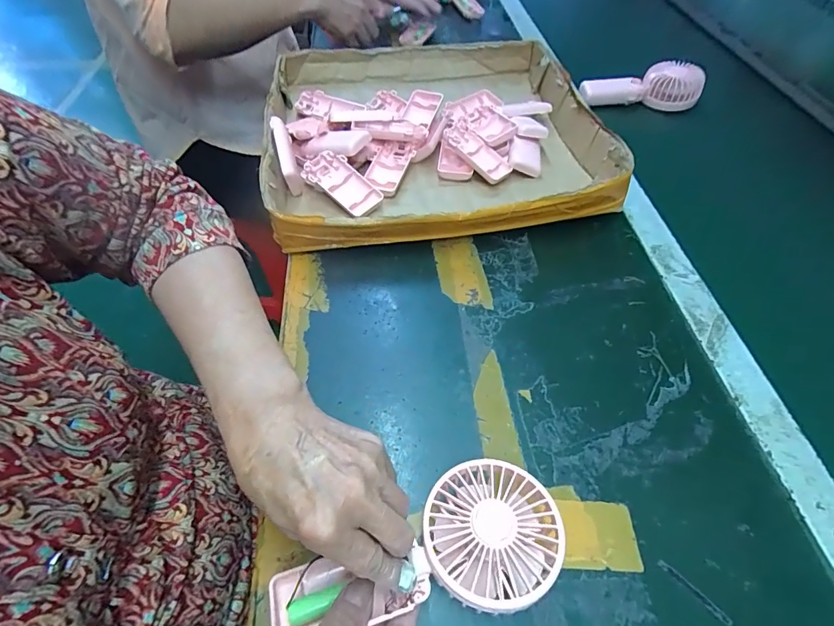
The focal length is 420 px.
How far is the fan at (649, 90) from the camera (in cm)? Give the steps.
Edge pixels: (579, 86), (704, 86)
Physical size ~ 19.9 cm
Size in the image = 704 - 579 = 125 px
Depth = focal length * physical size / size in the image = 420 * 19.9 / 125 = 66.9 cm
